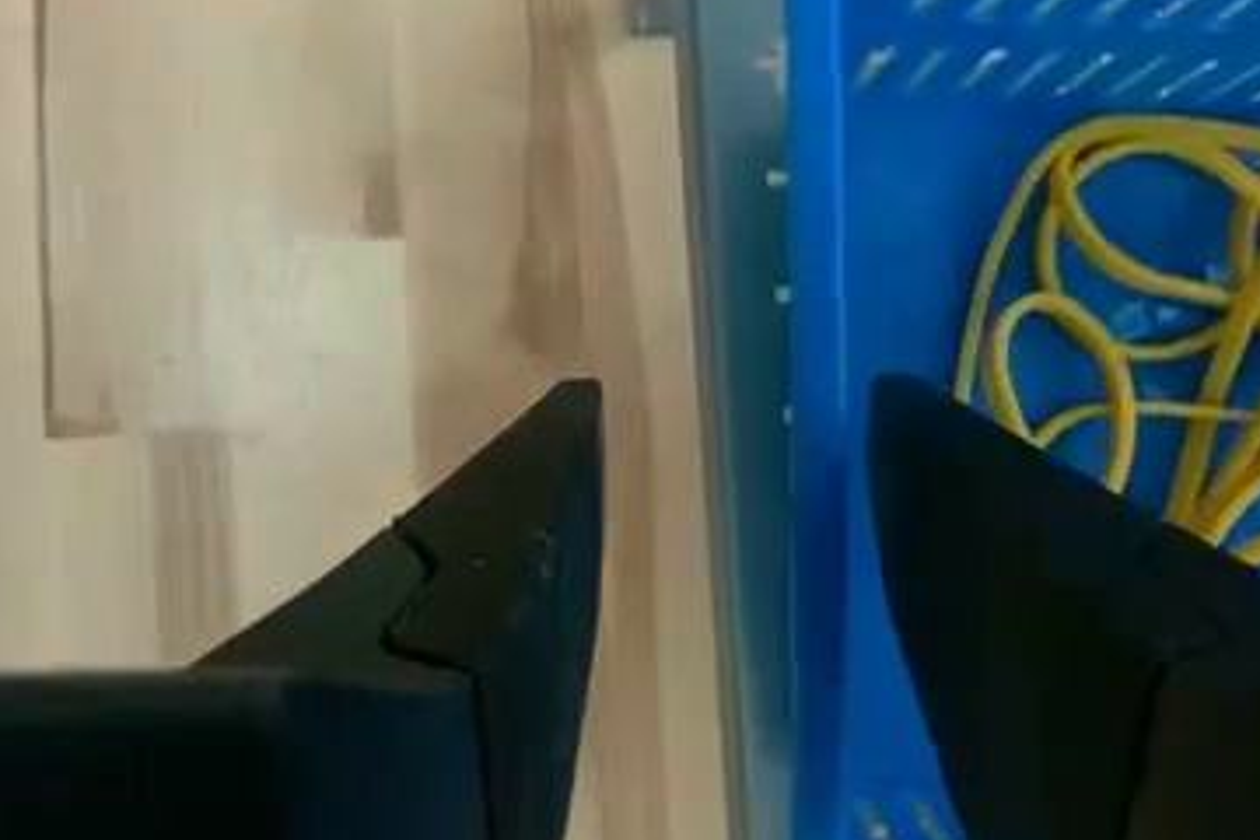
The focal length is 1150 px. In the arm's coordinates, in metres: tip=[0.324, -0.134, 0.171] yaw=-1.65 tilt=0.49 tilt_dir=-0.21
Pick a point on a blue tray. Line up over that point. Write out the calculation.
Blue tray: pixel (1149, 323)
Where the gripper would land: (766, 448)
Gap right in the picture ~ 0.058 m
Gap up in the picture ~ 0.015 m
Picture right, in the arm's axes = (cos(yaw), sin(yaw)) = (cos(-1.65), sin(-1.65)) = (-0.079, -0.997)
Picture up, in the arm's axes = (-sin(yaw), cos(yaw)) = (0.997, -0.079)
Move = gap right * picture right + gap up * picture up = 0.058 * (-0.079, -0.997) + 0.015 * (0.997, -0.079) = (0.010, -0.059) m
Goal = tip + move = (0.324, -0.134) + (0.010, -0.059) = (0.334, -0.193) m
Length of the move = sqrt(0.010**2 + (-0.059)**2) = 0.060 m
Lined up to begin with (within 0.02 m)? 0.060 >= 0.02, so no
